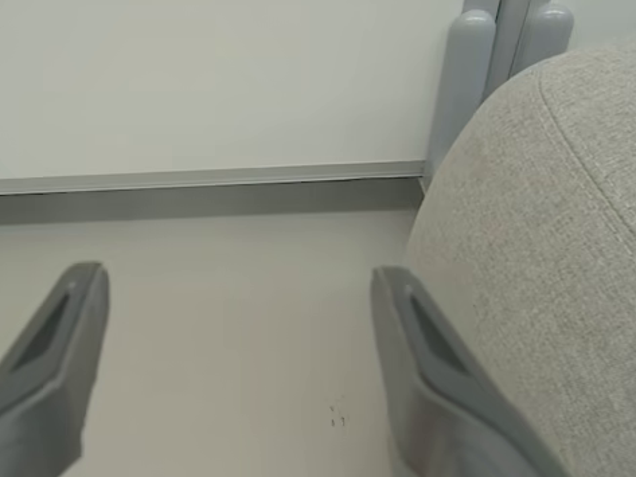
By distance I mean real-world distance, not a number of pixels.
Euclidean point column 94, row 144–point column 619, row 12	493 mm
point column 554, row 11 distance from viewpoint	598 mm
point column 448, row 376 depth	87 mm
camera proximity point column 465, row 388 vs point column 619, row 12	point column 465, row 388
range to point column 266, row 312	634 mm
